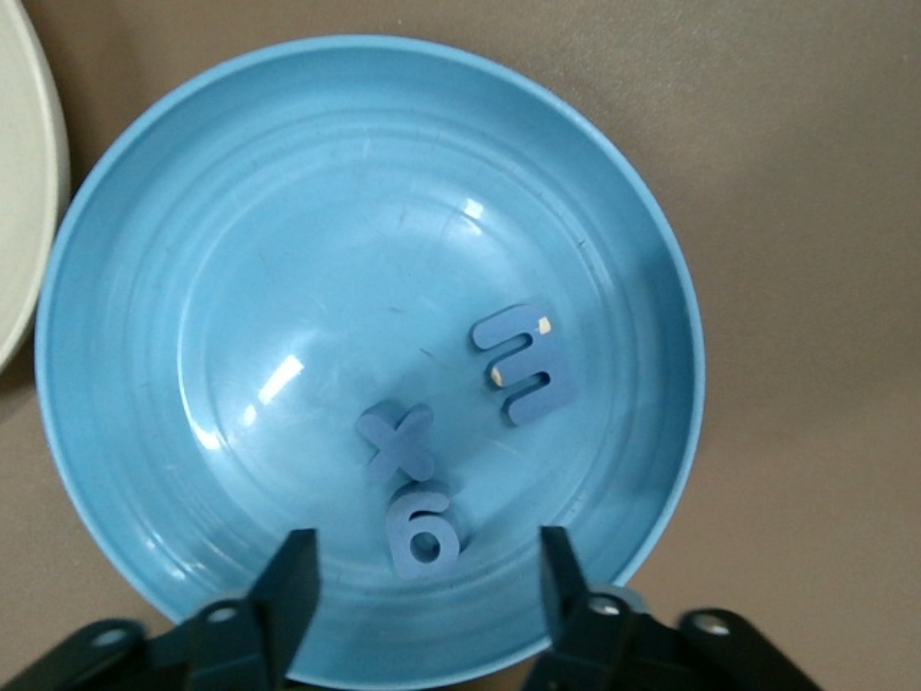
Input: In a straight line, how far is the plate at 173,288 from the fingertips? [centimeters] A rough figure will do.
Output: Approx. 12 cm
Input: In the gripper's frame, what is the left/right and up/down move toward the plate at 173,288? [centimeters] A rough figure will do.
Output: Left 8 cm / up 8 cm
